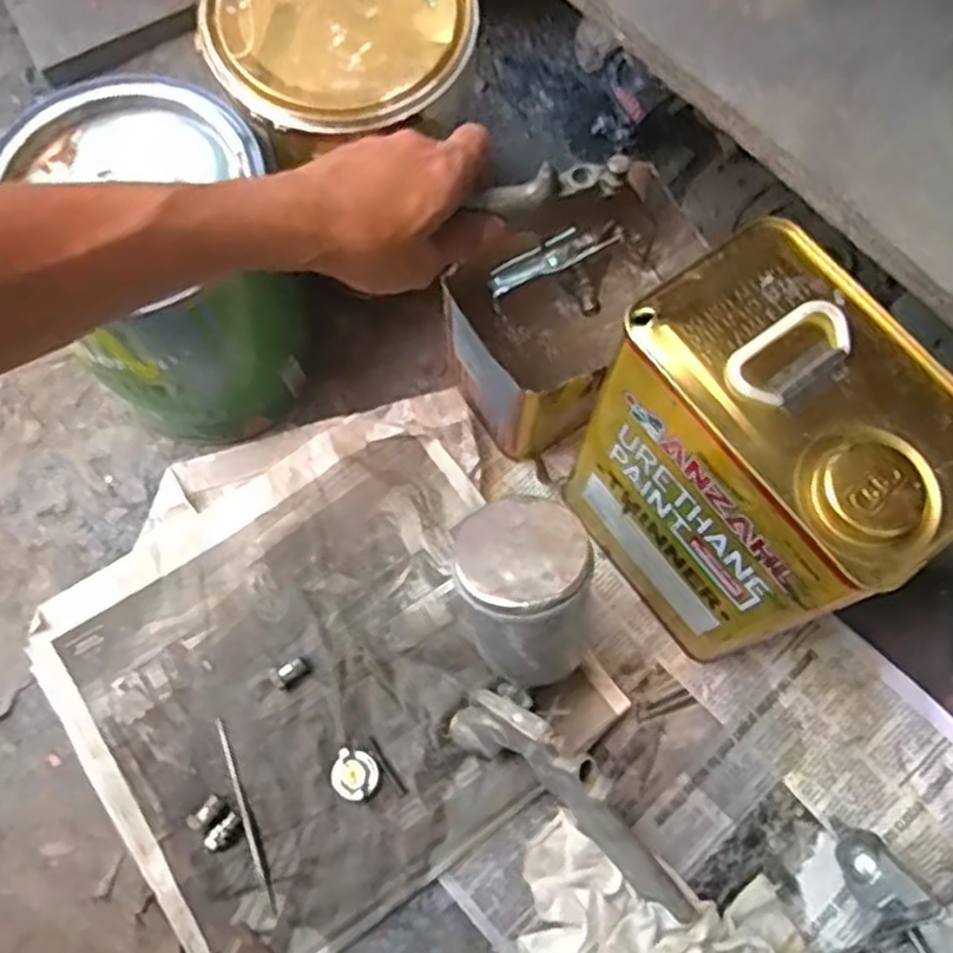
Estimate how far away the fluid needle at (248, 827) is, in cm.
53.7
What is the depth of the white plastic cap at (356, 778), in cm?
53.8
